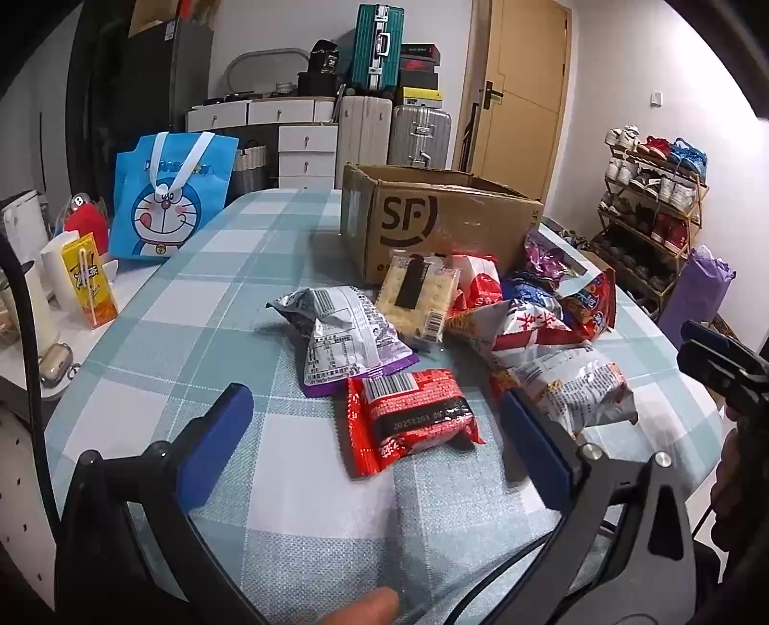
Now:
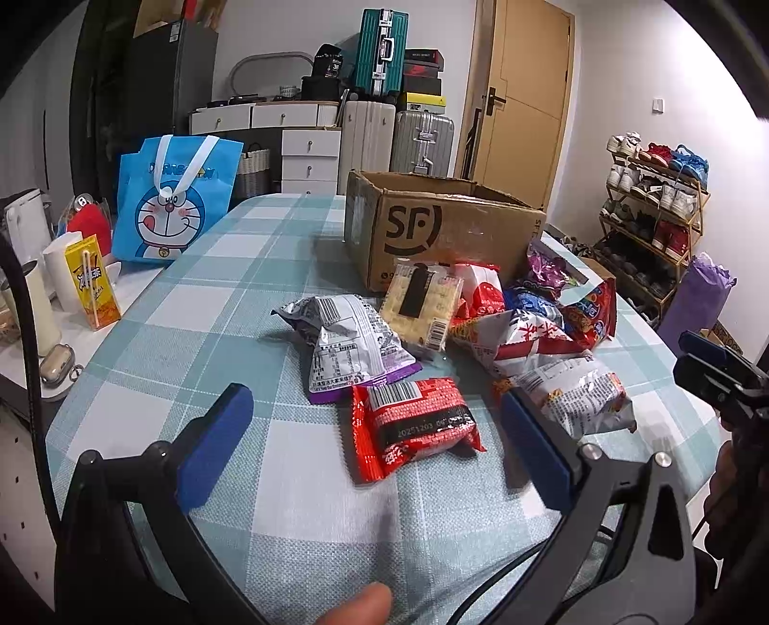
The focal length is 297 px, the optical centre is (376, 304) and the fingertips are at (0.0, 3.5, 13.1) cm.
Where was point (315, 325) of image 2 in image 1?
[310, 317]
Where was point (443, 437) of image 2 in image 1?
[440, 429]
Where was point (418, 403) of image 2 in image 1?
[414, 394]
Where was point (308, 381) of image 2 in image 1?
[303, 374]
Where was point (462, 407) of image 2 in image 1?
[459, 399]
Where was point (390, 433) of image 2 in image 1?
[386, 426]
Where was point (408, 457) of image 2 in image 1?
[405, 450]
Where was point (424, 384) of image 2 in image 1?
[421, 376]
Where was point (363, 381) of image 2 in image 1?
[358, 373]
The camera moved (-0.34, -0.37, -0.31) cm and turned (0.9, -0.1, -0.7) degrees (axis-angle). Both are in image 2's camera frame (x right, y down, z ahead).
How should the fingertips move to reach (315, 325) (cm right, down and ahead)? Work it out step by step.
Match in image 1: (310, 317)
Lens distortion: small
Without the rotation = (310, 317) rotated by (-0.9, 0.1, 0.7) degrees = (310, 321)
Shift in x = 310 - 315 = -5 px, too small to triangulate
Depth ≈ 26.5 cm
Right of the camera = (x - centre x) * depth / focal length = (315 - 376) * 26.5 / 297 = -5.4 cm
Down from the camera = (y - centre y) * depth / focal length = (325 - 304) * 26.5 / 297 = 1.9 cm
From the fingertips = (right, down, depth) - fingertips = (-5.4, 1.9, 26.5) - (0.0, 3.5, 13.1) = (-5.4, -1.6, 13.4) cm
Is that point where the fingertips would close? no
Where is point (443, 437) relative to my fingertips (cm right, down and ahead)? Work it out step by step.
Match in image 1: (440, 429)
Lens distortion: small
Without the rotation = (440, 429) rotated by (-0.9, 0.1, 0.7) degrees = (439, 435)
Shift in x = 439 - 443 = -4 px, too small to triangulate
Depth ≈ 18.2 cm
Right of the camera ≈ 4.5 cm
Down from the camera ≈ 9.0 cm
From the fingertips = (right, down, depth) - fingertips = (4.5, 9.0, 18.2) - (0.0, 3.5, 13.1) = (4.5, 5.5, 5.1) cm
Is that point where the fingertips would close? no
